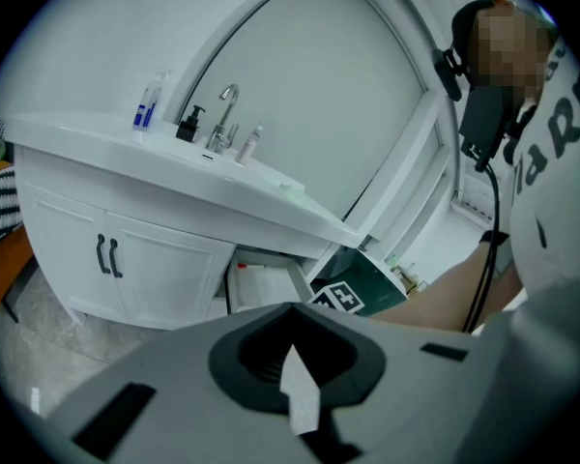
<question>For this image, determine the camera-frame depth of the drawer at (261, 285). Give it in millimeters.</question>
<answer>I'd say 468 mm.</answer>
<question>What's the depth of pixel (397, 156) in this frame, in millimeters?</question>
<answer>That's 1148 mm.</answer>
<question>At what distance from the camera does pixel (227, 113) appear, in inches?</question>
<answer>Roughly 18.0 in from the viewpoint.</answer>
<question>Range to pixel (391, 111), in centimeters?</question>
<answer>94.3 cm.</answer>
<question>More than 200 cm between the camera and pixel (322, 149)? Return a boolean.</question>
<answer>False</answer>
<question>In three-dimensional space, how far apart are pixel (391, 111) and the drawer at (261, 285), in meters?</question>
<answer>The distance is about 1.712 m.</answer>
